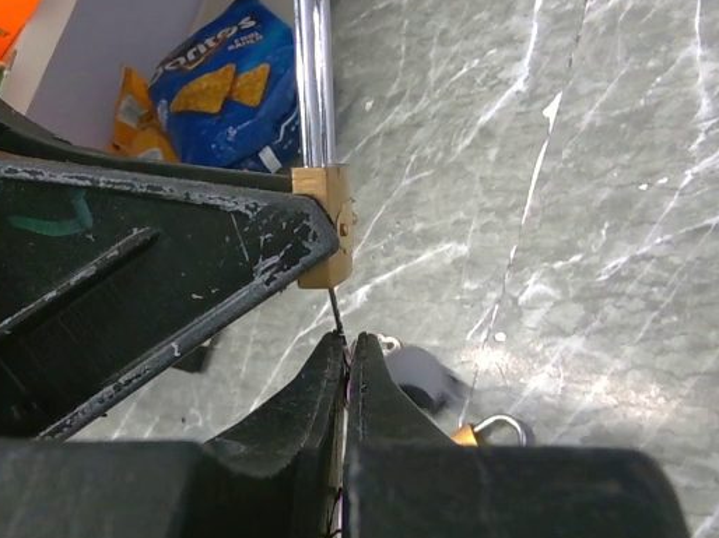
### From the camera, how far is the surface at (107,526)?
3.1 cm

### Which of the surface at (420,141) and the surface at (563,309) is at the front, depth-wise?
the surface at (563,309)

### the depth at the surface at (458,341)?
35.6 cm

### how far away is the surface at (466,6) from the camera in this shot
46.4 cm

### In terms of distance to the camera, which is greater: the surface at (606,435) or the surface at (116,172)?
the surface at (606,435)

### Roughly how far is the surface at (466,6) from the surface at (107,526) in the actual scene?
50.5 cm

